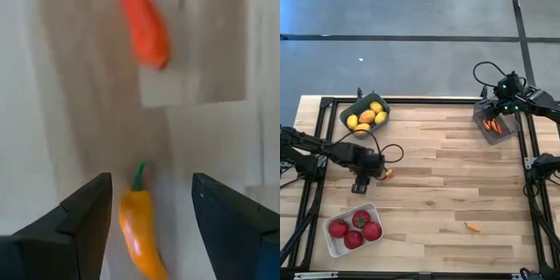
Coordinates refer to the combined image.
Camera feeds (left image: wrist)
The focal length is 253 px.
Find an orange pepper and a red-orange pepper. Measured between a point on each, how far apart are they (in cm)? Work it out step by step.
Orange pepper: at (138, 230), depth ~ 11.1 cm
Red-orange pepper: at (146, 31), depth ~ 9.7 cm
Offset across the image ~ 8.2 cm
Depth offset = 11.1 - 9.7 = 1.4 cm
Straight-line distance = sqrt(offset across the image**2 + depth offset**2) = sqrt(8.2**2 + 1.4**2) = 8.3 cm
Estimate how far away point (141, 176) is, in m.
0.114
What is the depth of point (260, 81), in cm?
10.5
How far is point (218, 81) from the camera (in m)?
0.105
